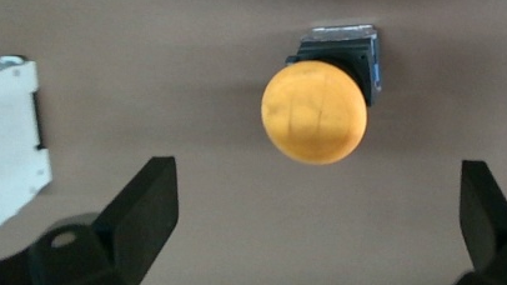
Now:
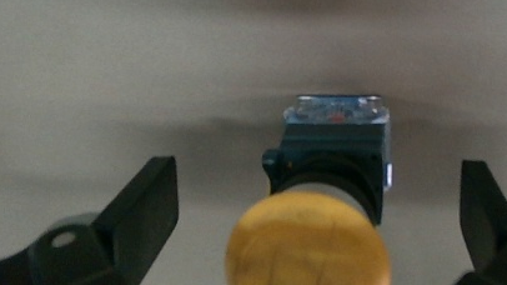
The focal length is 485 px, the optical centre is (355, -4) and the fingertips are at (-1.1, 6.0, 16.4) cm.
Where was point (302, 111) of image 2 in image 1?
[314, 36]
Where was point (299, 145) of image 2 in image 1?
[310, 52]
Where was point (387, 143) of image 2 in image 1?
[374, 49]
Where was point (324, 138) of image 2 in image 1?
[328, 47]
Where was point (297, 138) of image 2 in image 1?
[309, 48]
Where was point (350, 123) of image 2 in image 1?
[347, 39]
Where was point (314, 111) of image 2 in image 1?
[323, 36]
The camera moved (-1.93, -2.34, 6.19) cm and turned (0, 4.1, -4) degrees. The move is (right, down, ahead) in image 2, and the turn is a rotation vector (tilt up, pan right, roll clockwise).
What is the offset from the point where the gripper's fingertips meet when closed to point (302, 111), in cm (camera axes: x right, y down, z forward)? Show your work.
In image 1: (314, 36)
Lens distortion: small
Without the rotation = (314, 36) rotated by (0, -4.1, 4) degrees = (276, 32)
Disparity in y = 32 - 111 = -79 px
Pixels from centre = 32 - (-4) = 36 px
Depth = (focal length * move down - pixels from centre * move ahead) / disparity = (485 * (-2.34) - 36 * 6.19) / (-79) = (-1134.9 - 222.84) / (-79) = -1357.74 / (-79) = 17.2 cm
Right of the camera = (x - centre x) * depth / focal length = (302 - 355) * 17.2 / 485 = -1.9 cm
Down from the camera = (y - centre y) * depth / focal length = (111 - (-4)) * 17.2 / 485 = 4.1 cm
From the fingertips = (right, down, depth) - fingertips = (-1.9, 4.1, 17.2) - (-1.1, 6.0, 16.4) = (-0.8, -1.9, 0.8) cm
Would the fingertips close on that exact spot? no
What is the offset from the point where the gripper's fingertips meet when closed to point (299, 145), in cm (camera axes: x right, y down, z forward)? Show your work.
In image 1: (310, 52)
Lens distortion: small
Without the rotation = (310, 52) rotated by (0, -4.1, 4) degrees = (271, 48)
Disparity in y = 48 - 145 = -97 px
Pixels from centre = 48 - (-4) = 52 px
Depth = (focal length * move down - pixels from centre * move ahead) / disparity = (485 * (-2.34) - 52 * 6.19) / (-97) = (-1134.9 - 321.88) / (-97) = -1456.78 / (-97) = 15.0 cm
Right of the camera = (x - centre x) * depth / focal length = (299 - 355) * 15.0 / 485 = -1.7 cm
Down from the camera = (y - centre y) * depth / focal length = (145 - (-4)) * 15.0 / 485 = 4.6 cm
From the fingertips = (right, down, depth) - fingertips = (-1.7, 4.6, 15.0) - (-1.1, 6.0, 16.4) = (-0.6, -1.4, -1.4) cm
Would the fingertips close on that exact spot? maybe
